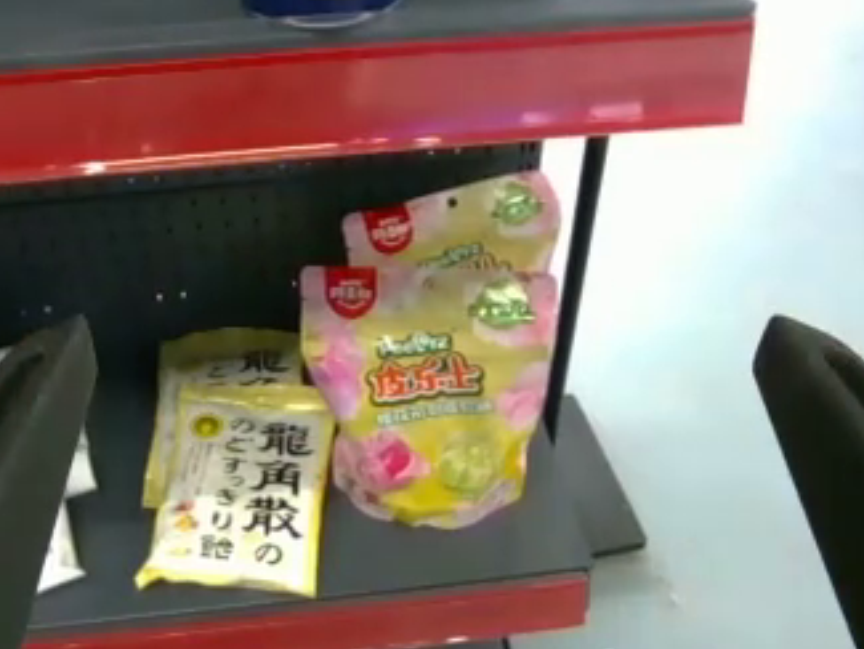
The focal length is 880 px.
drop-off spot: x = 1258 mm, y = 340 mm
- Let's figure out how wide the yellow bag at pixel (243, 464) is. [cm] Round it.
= 12
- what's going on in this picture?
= a gripper is in front of a dark store shelf with red edges that holds bags of snacks or sweets, some yellow and white and some pink and yellow.
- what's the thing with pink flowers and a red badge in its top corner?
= it's a shiny pouch of packaged snacks or sweets.
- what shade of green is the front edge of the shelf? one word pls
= red
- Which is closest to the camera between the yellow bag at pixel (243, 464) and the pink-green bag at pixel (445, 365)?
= pink-green bag
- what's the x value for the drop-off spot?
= the drop-off spot's x value is 1258 mm.
